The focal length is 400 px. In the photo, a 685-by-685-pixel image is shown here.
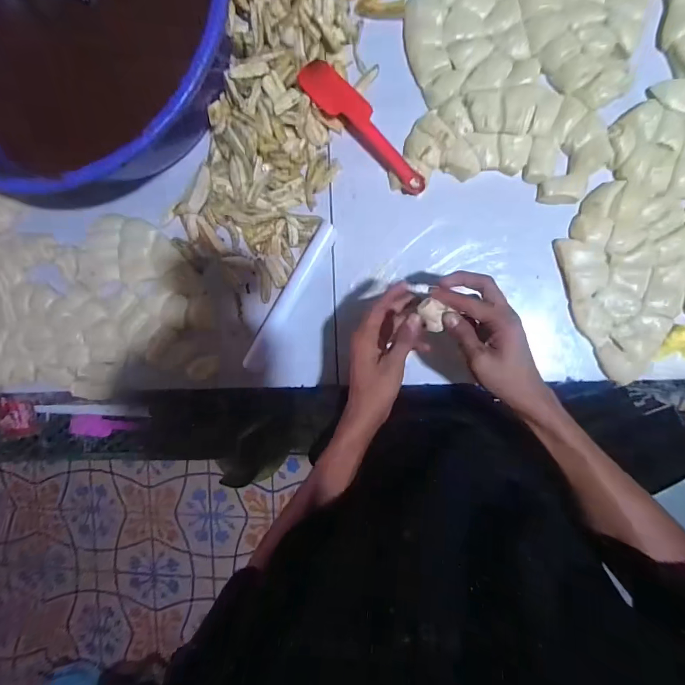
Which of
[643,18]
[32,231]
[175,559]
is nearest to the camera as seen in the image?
[643,18]

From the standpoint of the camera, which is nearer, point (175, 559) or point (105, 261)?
point (105, 261)

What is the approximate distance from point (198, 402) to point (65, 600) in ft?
5.573

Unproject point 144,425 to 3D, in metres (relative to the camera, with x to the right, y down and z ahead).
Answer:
(-0.379, 0.160, 0.775)

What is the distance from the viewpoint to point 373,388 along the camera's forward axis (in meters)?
0.392

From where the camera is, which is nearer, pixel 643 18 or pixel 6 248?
pixel 643 18

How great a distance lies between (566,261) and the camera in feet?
1.606

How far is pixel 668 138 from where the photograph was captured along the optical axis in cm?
45.9

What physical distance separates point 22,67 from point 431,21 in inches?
20.53

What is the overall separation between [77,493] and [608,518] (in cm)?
196.9

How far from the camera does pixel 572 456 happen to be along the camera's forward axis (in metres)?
0.371

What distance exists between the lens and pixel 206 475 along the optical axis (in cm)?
157.1

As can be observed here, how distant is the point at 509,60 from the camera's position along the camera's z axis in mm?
479

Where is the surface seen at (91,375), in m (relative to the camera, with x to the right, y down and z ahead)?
(-0.343, 0.045, 0.553)

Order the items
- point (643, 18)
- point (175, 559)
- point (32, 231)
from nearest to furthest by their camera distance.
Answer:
point (643, 18) < point (32, 231) < point (175, 559)

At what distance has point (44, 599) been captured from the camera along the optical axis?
70.10 inches

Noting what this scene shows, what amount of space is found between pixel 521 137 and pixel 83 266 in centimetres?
59.4

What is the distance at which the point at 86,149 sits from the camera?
0.568 metres

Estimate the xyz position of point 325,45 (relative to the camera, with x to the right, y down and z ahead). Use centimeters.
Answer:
(-2.1, -36.8, 50.0)

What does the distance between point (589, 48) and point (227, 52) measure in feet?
1.417

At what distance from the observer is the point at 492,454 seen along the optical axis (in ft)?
1.522

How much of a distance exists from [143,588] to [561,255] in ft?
6.548

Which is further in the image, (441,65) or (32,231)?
(32,231)
